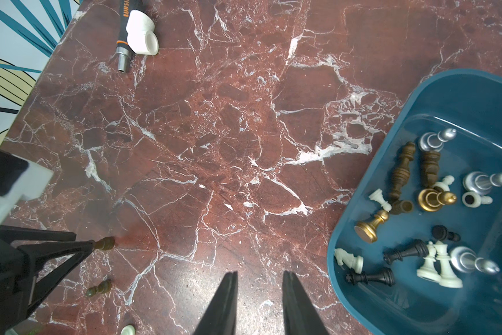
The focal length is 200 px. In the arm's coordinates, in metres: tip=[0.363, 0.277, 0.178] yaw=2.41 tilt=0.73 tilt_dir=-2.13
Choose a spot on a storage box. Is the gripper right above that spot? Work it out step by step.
Storage box: pixel (467, 90)
Where the gripper would land: (278, 246)
Offset right in the picture ≈ 0.202 m
Offset up in the picture ≈ 0.152 m
Picture right, in the arm's axes = (cos(yaw), sin(yaw)) = (cos(2.41), sin(2.41)) = (-0.744, 0.668)
Picture up, in the arm's axes = (-sin(yaw), cos(yaw)) = (-0.668, -0.744)
Move = offset right × picture right + offset up × picture up = 0.202 × (-0.744, 0.668) + 0.152 × (-0.668, -0.744) = (-0.252, 0.022) m
New position = tip + move = (0.363, 0.277) + (-0.252, 0.022) = (0.111, 0.299) m
Length of the move = √((-0.252)² + 0.022²) = 0.253 m
Lined up (within 0.02 m)? 0.253 ≥ 0.02, so no
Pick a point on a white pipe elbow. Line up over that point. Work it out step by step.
White pipe elbow: pixel (142, 33)
Where the gripper would land: (278, 246)
Offset right in the picture ≈ -0.210 m
Offset up in the picture ≈ 0.304 m
Picture right, in the arm's axes = (cos(yaw), sin(yaw)) = (cos(2.41), sin(2.41)) = (-0.744, 0.668)
Picture up, in the arm's axes = (-sin(yaw), cos(yaw)) = (-0.668, -0.744)
Move = offset right × picture right + offset up × picture up = -0.210 × (-0.744, 0.668) + 0.304 × (-0.668, -0.744) = (-0.047, -0.366) m
New position = tip + move = (0.363, 0.277) + (-0.047, -0.366) = (0.316, -0.089) m
Length of the move = √((-0.047)² + (-0.366)²) = 0.369 m
Already lined up (within 0.02 m)? 0.369 ≥ 0.02, so no
